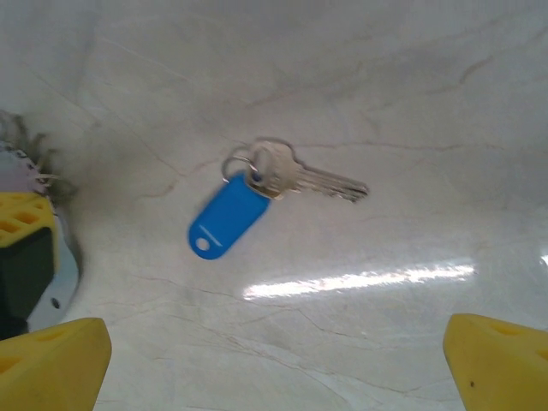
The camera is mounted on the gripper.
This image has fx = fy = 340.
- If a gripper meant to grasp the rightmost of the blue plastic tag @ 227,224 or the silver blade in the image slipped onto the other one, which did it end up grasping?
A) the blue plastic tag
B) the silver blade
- A
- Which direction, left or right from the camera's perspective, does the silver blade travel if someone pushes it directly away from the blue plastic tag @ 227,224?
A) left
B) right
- B
